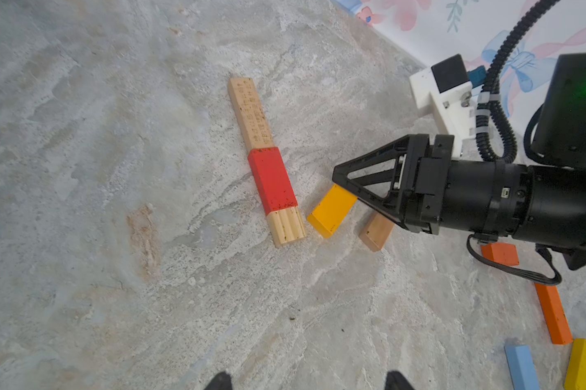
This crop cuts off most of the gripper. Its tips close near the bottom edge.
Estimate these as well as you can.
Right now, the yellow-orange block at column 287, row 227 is 16.5 centimetres from the gripper tips.
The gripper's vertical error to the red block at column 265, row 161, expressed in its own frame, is 2.2 centimetres up.
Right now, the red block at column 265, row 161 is 20.1 centimetres from the gripper tips.
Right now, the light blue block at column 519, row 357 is 37.4 centimetres from the gripper tips.
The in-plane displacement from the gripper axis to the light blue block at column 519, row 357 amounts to 26.1 centimetres to the right and 20.3 centimetres down.
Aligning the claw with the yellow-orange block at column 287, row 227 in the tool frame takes 2.1 centimetres to the left and 2.7 centimetres down.
